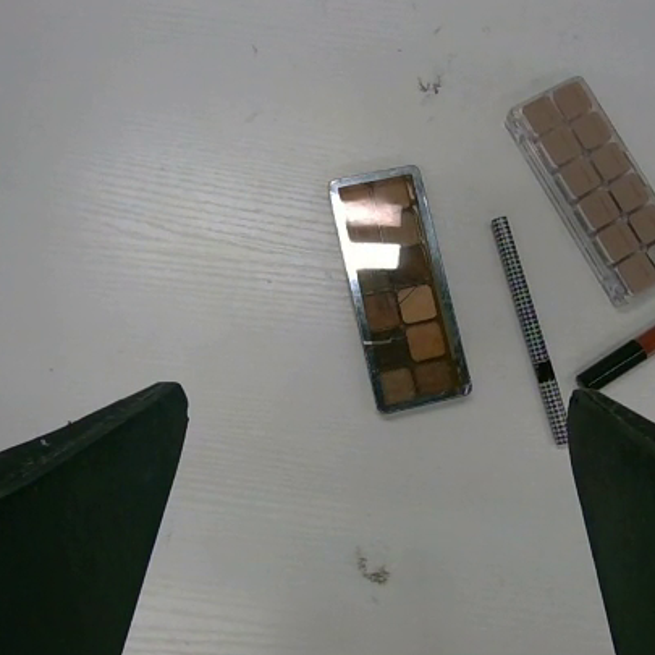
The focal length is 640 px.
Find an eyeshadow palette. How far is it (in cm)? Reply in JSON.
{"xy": [382, 219], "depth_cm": 34.7}
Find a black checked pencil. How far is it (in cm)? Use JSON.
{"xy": [502, 228], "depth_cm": 35.1}
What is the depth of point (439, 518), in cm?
33.0
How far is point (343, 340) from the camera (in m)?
0.340
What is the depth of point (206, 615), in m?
0.313
